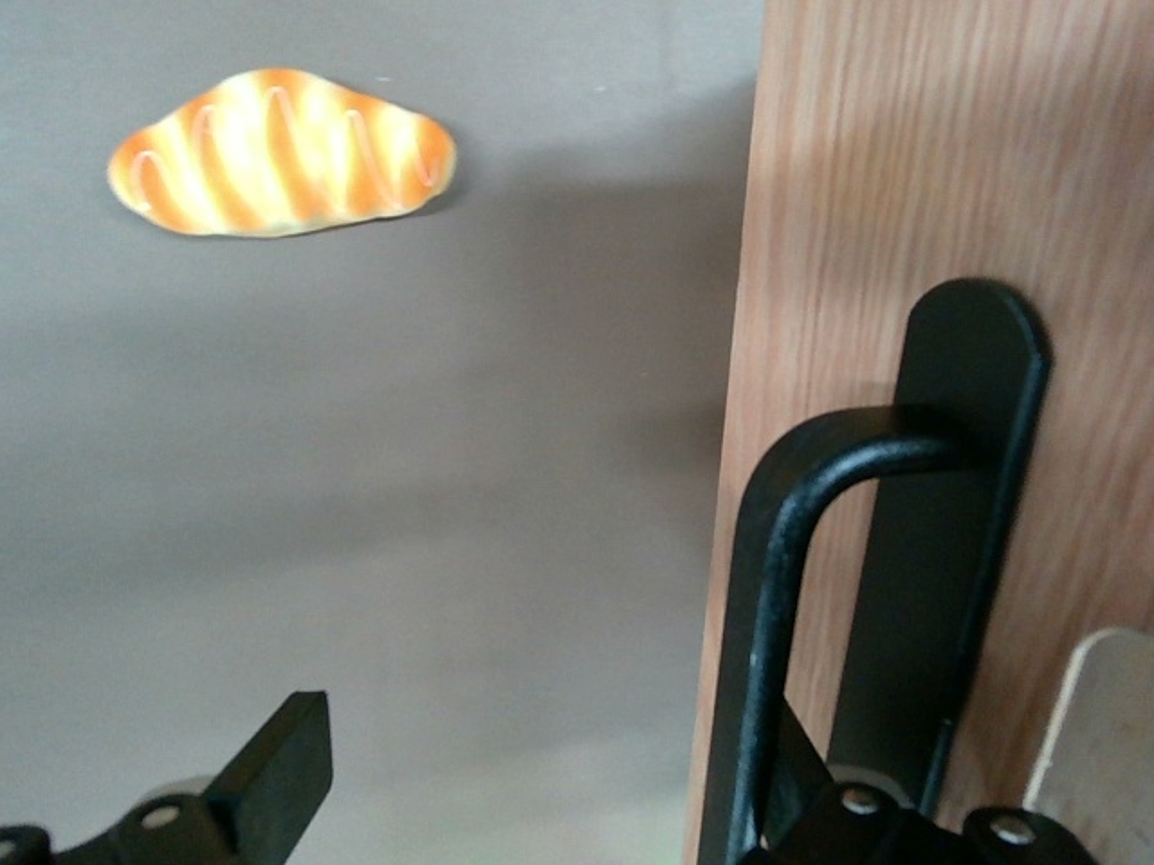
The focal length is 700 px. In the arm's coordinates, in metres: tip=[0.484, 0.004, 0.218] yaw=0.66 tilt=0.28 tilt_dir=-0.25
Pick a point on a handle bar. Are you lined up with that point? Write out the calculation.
Handle bar: pixel (776, 615)
Where the gripper would land: (483, 391)
Offset right in the picture ≈ 0.037 m
Offset up in the picture ≈ 0.040 m, ignoring height (the point only appears below the landing spot because of the viewpoint)
Picture right, in the arm's axes = (cos(yaw), sin(yaw)) = (cos(0.66), sin(0.66)) = (0.790, 0.613)
Picture up, in the arm's axes = (-sin(yaw), cos(yaw)) = (-0.613, 0.790)
Move = offset right × picture right + offset up × picture up = 0.037 × (0.790, 0.613) + 0.040 × (-0.613, 0.790) = (0.005, 0.054) m
Target = tip + move = (0.484, 0.004) + (0.005, 0.054) = (0.489, 0.058) m
Length of the move = √(0.005² + 0.054²) = 0.054 m
Lined up (within 0.02 m)? 0.054 ≥ 0.02, so no
